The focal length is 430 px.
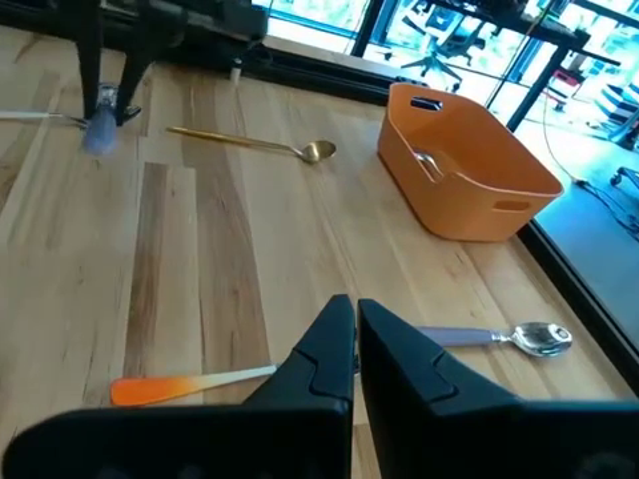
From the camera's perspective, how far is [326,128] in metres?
0.54

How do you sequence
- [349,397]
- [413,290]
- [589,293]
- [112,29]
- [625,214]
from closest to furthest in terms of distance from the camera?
[349,397] → [413,290] → [589,293] → [112,29] → [625,214]

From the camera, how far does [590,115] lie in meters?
3.91

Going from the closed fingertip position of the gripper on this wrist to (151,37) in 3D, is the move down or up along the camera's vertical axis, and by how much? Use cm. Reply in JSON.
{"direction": "up", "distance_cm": 15.0}

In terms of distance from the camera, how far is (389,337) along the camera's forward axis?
0.263 feet

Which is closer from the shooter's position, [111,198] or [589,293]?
[111,198]

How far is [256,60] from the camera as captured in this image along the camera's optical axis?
0.58 metres

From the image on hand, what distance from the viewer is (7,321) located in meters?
0.25

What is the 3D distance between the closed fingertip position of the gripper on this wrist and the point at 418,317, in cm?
26.0

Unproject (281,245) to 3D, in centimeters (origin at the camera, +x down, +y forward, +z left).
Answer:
(0.5, 36.5, 3.2)

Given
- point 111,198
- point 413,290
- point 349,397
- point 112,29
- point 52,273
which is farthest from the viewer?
point 112,29

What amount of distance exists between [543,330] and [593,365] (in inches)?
2.15

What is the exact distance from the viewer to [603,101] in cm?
404.7

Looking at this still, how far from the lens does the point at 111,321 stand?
10.52 inches

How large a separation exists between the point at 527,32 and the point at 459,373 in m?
2.75

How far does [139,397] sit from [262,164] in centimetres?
26.6

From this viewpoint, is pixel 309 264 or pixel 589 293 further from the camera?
pixel 589 293

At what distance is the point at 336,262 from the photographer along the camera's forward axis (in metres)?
0.37

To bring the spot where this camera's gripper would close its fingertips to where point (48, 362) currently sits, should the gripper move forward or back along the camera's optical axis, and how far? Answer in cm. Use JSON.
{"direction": "forward", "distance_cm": 12.9}

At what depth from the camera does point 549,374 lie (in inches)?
13.99

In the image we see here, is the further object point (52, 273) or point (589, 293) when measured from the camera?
point (589, 293)

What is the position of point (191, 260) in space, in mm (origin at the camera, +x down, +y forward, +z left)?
(15, 322, 95)

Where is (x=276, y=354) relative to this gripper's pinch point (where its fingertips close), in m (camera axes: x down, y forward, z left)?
(0.058, 0.179, 0.040)

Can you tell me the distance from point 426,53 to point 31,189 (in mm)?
3422

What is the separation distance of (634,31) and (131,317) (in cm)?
506.9

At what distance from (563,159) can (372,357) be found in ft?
11.96

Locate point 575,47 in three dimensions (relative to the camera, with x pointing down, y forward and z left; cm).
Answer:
(-116.1, 256.8, -154.8)
